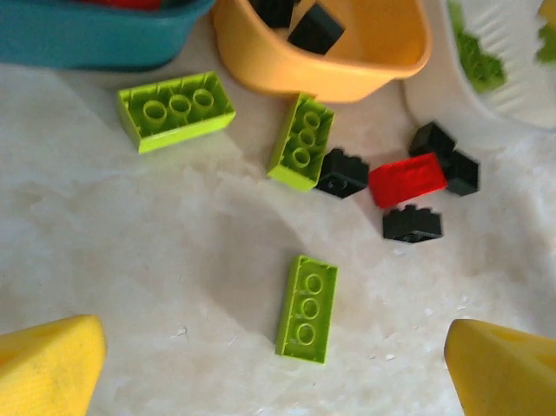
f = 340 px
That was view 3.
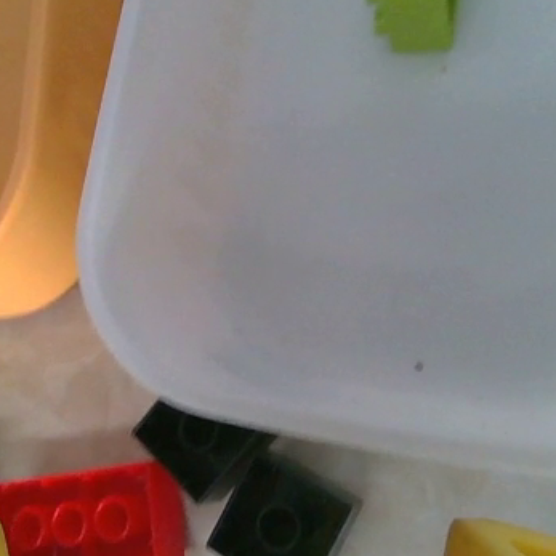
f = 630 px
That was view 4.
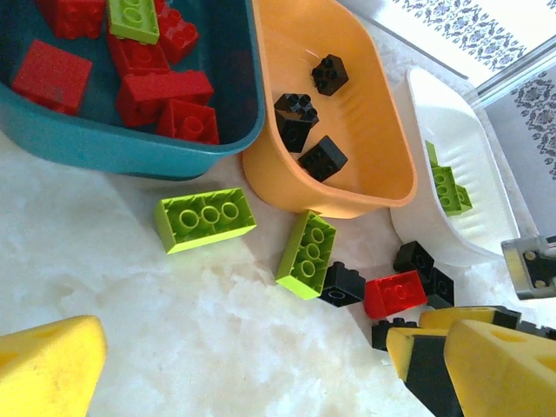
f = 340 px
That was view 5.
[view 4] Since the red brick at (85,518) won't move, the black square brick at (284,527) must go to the left in the image to meet it.
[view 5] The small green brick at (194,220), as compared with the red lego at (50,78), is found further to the right in the image.
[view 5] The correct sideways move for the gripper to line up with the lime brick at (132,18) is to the left.
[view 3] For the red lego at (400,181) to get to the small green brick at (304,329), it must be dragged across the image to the left.
